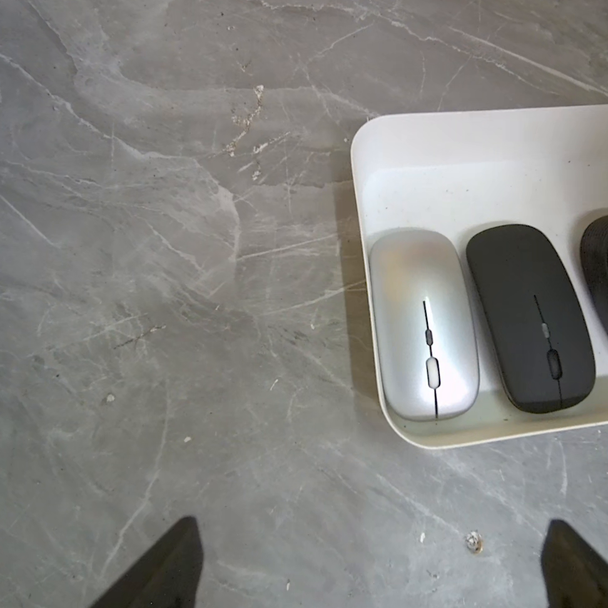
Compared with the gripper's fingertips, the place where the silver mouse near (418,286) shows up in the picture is higher.
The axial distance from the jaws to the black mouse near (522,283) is 17 centimeters.
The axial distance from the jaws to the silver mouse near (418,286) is 16 centimeters.
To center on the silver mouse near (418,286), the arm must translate right.
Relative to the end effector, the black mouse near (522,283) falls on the right.
